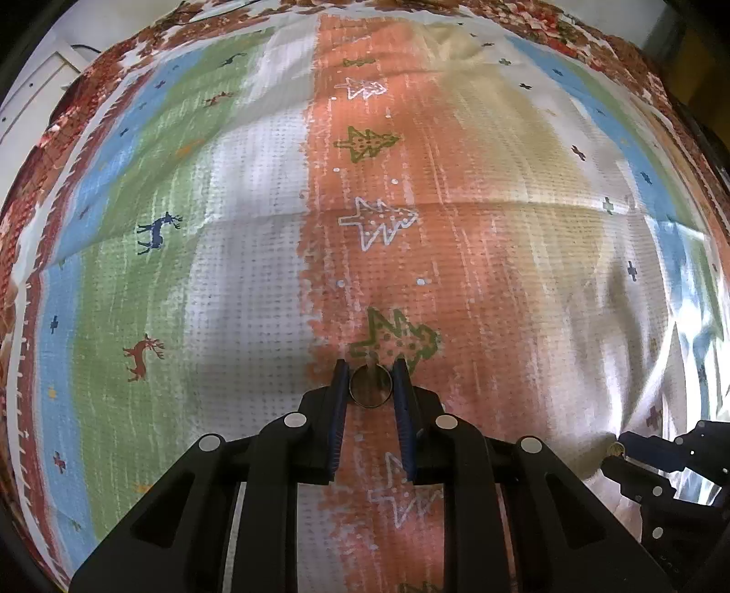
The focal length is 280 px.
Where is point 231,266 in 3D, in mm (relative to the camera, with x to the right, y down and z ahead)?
(-73, -18, 134)

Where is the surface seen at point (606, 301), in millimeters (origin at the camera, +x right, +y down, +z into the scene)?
(154, 0, 134)

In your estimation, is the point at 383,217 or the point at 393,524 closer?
the point at 393,524

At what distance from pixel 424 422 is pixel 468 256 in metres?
0.093

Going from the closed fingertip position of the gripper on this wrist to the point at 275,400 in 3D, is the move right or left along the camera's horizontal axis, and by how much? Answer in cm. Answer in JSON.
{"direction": "left", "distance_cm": 4.2}

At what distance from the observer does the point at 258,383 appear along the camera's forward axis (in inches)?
4.59

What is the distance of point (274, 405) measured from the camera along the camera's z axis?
11.4 centimetres

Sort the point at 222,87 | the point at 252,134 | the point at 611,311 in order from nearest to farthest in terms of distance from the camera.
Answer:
the point at 611,311 < the point at 252,134 < the point at 222,87

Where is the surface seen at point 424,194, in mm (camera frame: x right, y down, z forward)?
(32, -62, 152)

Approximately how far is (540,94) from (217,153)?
1.061 feet

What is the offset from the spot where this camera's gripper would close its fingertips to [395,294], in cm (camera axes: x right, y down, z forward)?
(1.3, -3.8, 0.3)

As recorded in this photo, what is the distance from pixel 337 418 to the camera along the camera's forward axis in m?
0.081

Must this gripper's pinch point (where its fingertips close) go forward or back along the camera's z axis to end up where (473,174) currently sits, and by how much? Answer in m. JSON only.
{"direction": "forward", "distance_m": 0.027}

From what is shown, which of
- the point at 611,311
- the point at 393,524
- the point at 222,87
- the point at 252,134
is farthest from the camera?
the point at 222,87

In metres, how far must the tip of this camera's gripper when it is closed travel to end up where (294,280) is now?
0.058

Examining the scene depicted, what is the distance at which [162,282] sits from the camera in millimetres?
129

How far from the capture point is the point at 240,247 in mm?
138

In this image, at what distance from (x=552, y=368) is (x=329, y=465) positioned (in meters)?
0.122

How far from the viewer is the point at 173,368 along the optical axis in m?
0.115

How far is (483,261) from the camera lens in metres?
0.139

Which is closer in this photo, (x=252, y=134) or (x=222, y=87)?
(x=252, y=134)

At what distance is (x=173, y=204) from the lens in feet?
0.474

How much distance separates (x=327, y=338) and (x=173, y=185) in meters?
0.156

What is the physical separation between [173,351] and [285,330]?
0.065 metres

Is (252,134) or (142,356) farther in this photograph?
(252,134)

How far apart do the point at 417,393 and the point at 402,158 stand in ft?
0.458

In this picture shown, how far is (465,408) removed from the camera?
0.117 m
